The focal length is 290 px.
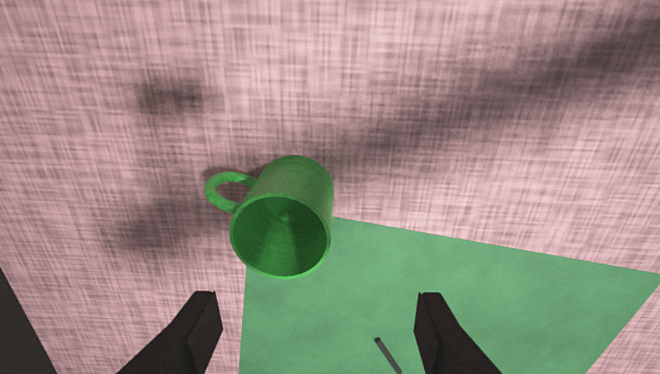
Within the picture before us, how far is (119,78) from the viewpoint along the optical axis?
277mm

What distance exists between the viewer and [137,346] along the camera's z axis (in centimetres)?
43.1

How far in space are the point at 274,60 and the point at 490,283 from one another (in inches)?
13.83

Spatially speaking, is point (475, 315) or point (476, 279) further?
point (475, 315)

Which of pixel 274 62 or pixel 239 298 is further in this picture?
pixel 239 298

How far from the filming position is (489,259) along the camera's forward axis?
1.126ft

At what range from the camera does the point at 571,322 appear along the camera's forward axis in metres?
0.379

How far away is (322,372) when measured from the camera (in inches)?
17.25

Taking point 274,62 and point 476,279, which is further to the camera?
point 476,279

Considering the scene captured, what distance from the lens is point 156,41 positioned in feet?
0.862

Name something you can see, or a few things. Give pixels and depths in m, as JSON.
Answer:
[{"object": "mug", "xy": [280, 222], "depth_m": 0.322}]

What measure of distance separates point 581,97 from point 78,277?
60.3cm

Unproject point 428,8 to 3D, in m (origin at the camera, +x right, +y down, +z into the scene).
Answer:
(0.082, -0.149, 0.244)

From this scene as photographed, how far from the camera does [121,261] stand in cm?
36.7

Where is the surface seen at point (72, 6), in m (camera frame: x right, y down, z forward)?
(-0.223, -0.156, 0.254)

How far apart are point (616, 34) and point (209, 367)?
2.024 ft

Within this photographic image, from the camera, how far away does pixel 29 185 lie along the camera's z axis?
32.8 cm

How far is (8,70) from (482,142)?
0.461m
